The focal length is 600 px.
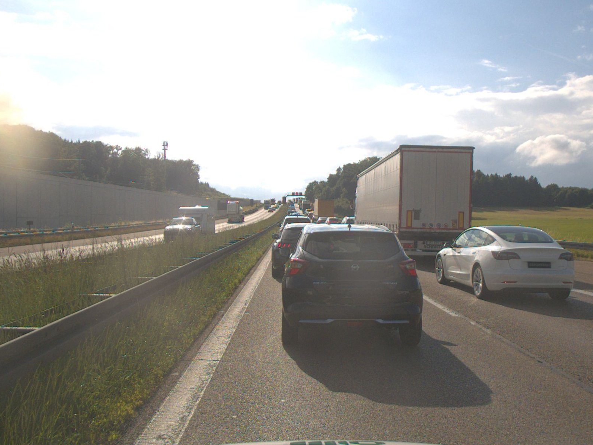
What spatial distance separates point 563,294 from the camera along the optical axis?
11.9 metres

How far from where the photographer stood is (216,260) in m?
13.3

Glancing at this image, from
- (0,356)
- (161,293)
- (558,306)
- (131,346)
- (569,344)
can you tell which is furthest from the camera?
(558,306)

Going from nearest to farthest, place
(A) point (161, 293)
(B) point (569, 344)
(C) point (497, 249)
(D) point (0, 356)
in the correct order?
(D) point (0, 356) < (B) point (569, 344) < (A) point (161, 293) < (C) point (497, 249)

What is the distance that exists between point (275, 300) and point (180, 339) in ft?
14.6

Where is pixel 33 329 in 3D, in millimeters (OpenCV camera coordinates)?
(-2012, 778, 4617)

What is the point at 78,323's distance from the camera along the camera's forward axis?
4.96m

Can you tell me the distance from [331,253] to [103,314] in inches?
107

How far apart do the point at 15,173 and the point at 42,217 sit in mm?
6871

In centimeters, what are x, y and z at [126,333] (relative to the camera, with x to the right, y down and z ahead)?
(-176, 109, 622)

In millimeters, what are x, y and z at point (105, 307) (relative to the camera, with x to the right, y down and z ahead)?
(-1823, 770, 5731)

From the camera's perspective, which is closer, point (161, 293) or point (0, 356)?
point (0, 356)

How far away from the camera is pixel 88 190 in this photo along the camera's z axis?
72995mm

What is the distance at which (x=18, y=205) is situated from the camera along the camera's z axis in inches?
2143

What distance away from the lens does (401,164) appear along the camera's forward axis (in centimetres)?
2045

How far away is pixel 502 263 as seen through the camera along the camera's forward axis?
11.5 m

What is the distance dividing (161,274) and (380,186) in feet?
57.0

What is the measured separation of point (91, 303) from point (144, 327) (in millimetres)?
579

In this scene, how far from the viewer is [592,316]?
976 cm

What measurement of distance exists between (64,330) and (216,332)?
369cm

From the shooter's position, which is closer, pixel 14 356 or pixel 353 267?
pixel 14 356

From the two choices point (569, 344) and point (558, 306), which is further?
point (558, 306)

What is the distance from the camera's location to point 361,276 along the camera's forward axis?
7013mm
